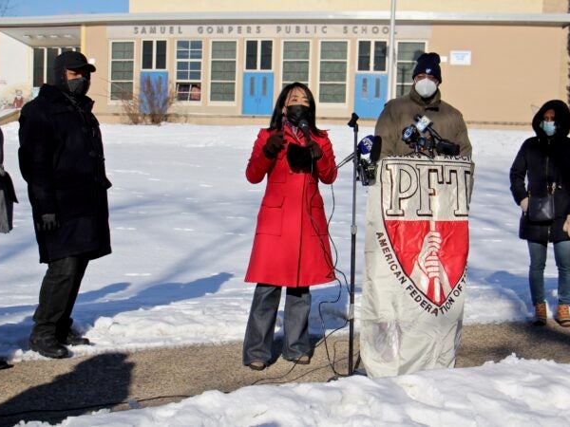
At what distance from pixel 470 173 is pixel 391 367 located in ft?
4.46

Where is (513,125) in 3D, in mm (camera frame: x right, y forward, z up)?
(8781, 31398, 3377)

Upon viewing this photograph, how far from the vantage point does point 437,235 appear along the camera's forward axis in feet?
16.8

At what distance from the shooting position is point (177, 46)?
3476cm

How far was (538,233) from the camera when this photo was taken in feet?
24.3

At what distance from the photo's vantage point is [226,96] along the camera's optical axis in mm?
34637

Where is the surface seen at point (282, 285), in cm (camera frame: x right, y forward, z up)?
(-2, 573, -50)

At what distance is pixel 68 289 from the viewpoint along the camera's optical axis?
19.0 feet

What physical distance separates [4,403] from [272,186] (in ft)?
7.52

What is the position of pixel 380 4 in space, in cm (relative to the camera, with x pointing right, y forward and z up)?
(409, 3510, 898)

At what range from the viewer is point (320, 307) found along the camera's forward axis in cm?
732

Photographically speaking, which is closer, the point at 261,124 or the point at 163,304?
the point at 163,304

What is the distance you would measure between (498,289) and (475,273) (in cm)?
169

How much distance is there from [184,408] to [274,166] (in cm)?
243

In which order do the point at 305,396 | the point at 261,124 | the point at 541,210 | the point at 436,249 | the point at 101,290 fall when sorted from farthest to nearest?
the point at 261,124
the point at 101,290
the point at 541,210
the point at 436,249
the point at 305,396

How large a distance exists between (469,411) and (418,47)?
2986 cm

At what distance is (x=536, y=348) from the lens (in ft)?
21.4

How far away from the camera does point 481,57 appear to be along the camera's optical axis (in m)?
31.9

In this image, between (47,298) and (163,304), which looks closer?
(47,298)

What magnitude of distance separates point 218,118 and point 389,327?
91.8 feet

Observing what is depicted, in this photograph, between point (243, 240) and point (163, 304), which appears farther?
point (243, 240)

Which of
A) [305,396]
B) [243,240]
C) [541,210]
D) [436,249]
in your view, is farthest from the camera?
[243,240]

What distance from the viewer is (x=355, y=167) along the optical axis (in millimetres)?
5127
